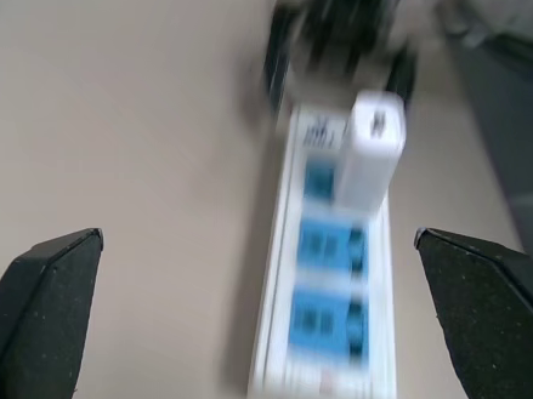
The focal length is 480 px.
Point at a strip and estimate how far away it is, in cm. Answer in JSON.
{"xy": [332, 318], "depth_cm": 20.4}
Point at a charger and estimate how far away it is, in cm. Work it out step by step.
Position in the image: (373, 146)
Endpoints: (347, 148), (398, 157)
Size in the image = sqrt((398 - 347)**2 + (157 - 148)**2) = 52 px
Real size ~ 2.2 cm
Distance = focal length * real size / size in the image = 480 * 2.2 / 52 = 20.3 cm
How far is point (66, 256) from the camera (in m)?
0.083
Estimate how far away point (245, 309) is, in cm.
24.4
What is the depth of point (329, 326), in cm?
20.1
